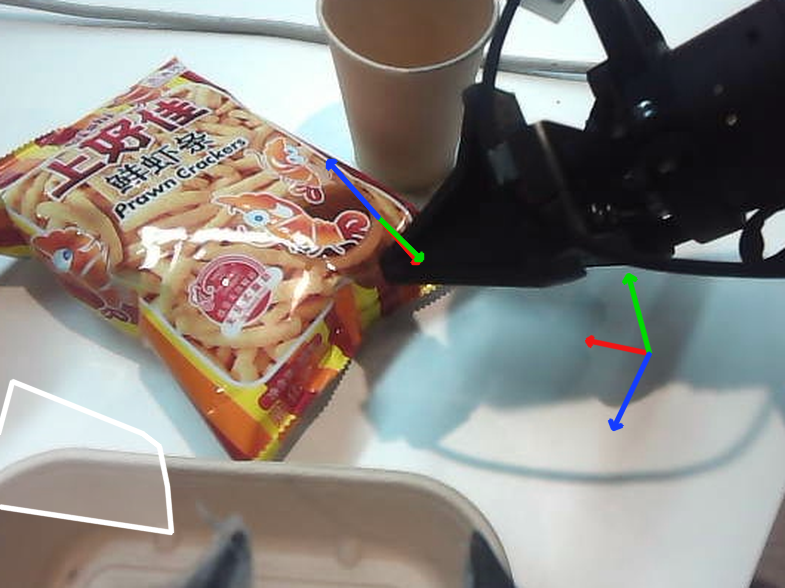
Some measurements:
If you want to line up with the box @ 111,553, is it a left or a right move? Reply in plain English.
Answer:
Left for the box @ 111,553.
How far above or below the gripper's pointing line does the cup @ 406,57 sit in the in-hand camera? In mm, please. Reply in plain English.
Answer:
Moving 21 millimetres up aligns it.
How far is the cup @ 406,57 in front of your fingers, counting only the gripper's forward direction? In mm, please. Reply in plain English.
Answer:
I'd say 266 millimetres.
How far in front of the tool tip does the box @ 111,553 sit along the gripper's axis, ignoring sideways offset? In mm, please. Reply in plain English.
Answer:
About 111 millimetres, forward only.
